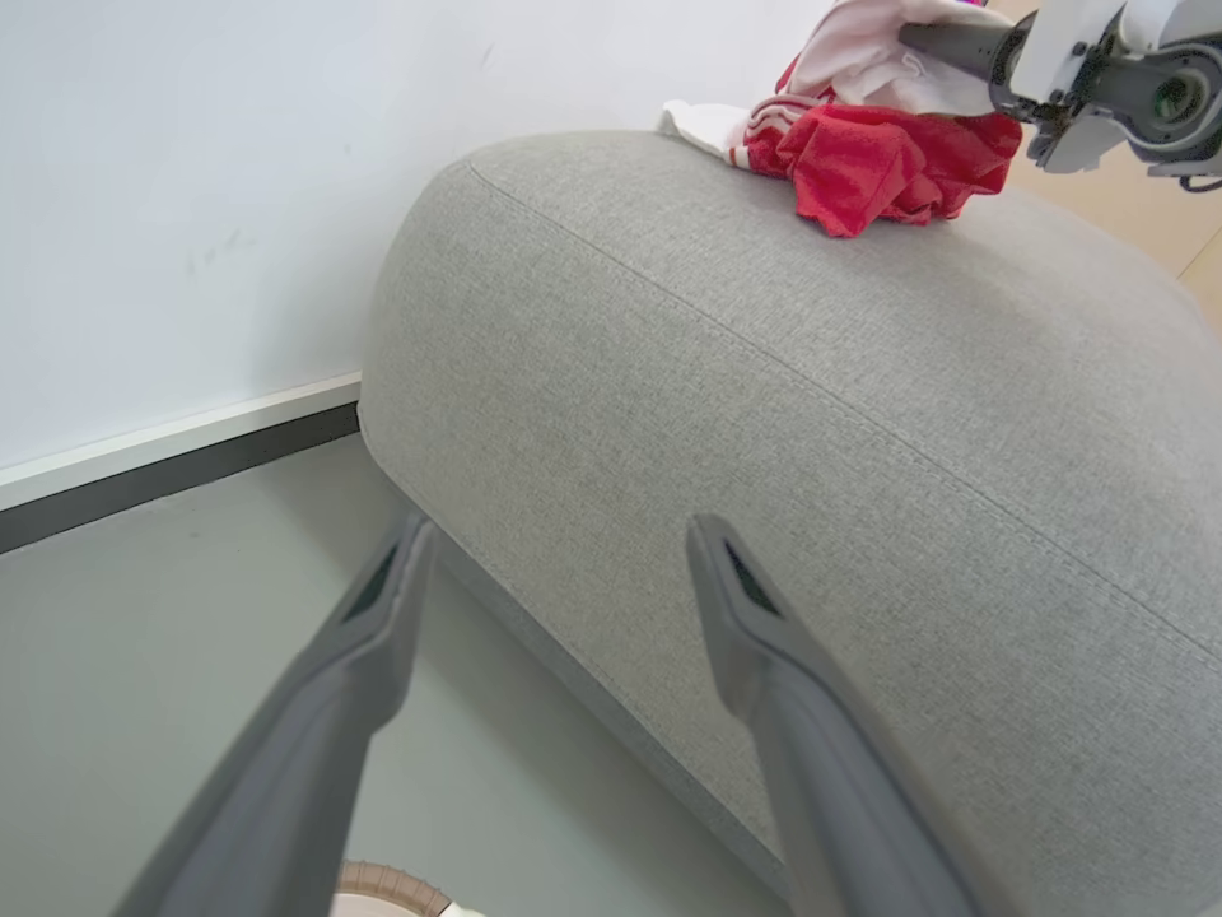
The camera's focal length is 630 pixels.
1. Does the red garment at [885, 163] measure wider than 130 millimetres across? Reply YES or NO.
NO.
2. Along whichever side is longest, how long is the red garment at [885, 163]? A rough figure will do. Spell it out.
One hundred forty-seven millimetres.
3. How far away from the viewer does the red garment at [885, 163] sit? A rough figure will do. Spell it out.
Three hundred thirty-two millimetres.
